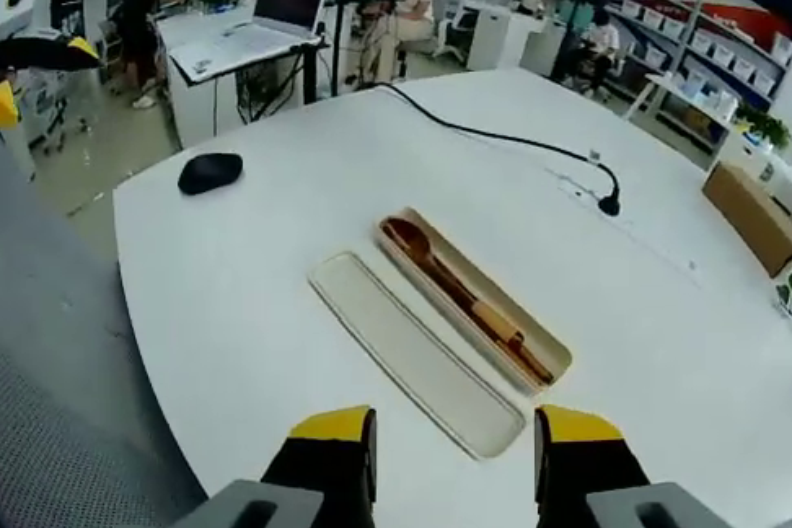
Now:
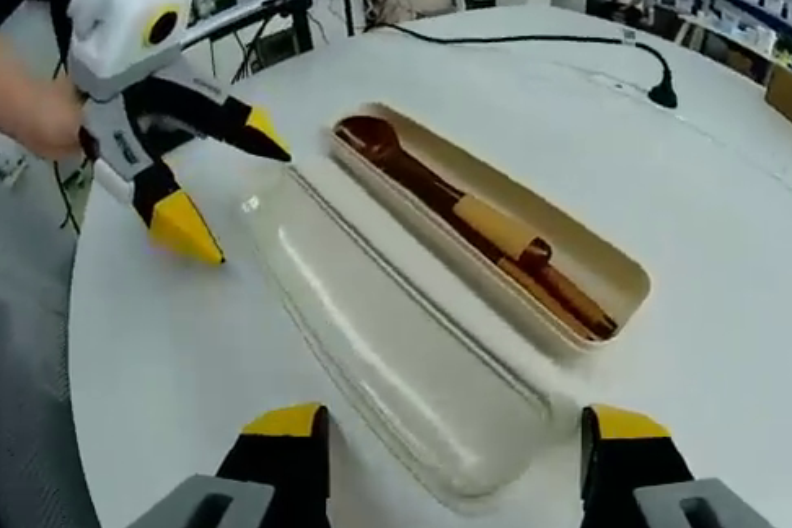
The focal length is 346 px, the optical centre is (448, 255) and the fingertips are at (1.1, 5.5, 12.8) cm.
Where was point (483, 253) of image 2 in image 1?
[487, 335]
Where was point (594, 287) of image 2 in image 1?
[544, 359]
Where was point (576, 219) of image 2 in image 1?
[539, 322]
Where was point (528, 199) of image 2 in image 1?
[514, 307]
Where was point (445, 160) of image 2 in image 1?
[464, 271]
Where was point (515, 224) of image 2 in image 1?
[506, 321]
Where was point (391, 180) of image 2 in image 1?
[429, 279]
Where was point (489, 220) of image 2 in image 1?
[492, 318]
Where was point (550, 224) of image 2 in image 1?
[524, 322]
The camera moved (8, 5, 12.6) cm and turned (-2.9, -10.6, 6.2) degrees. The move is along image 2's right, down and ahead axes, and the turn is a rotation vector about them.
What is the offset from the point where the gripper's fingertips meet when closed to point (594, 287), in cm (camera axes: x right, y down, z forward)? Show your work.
Same point in image 1: (544, 359)
Lens distortion: too large to triangulate
Depth by eye ≈ 14.3 cm
Right of the camera ≈ 6.4 cm
Down from the camera ≈ 1.4 cm
From the fingertips = (right, down, depth) − fingertips = (6.4, 1.4, 14.3) − (1.1, 5.5, 12.8) = (5.3, -4.1, 1.5) cm
Between the fingers? no
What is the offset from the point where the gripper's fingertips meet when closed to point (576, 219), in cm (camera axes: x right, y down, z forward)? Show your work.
Same point in image 1: (539, 322)
Lens distortion: small
Corrected for the turn = (539, 322) rotated by (2.9, 10.6, -6.2) degrees = (617, 294)
Parallax in y = 294 − 219 = 75 px
Pixels from centre = 294 − 255 = 39 px
Depth = (focal length × move down − pixels from centre × move ahead) ÷ parallax = (346 × 5 − 39 × 12.6) ÷ 75 = (1730 − 491.4) ÷ 75 = 1238.6 ÷ 75 = 16.5 cm
Right of the camera ≈ 6.4 cm
Down from the camera ≈ -1.8 cm
From the fingertips = (right, down, depth) − fingertips = (6.4, -1.8, 16.5) − (1.1, 5.5, 12.8) = (5.3, -7.3, 3.7) cm
Between the fingers? no
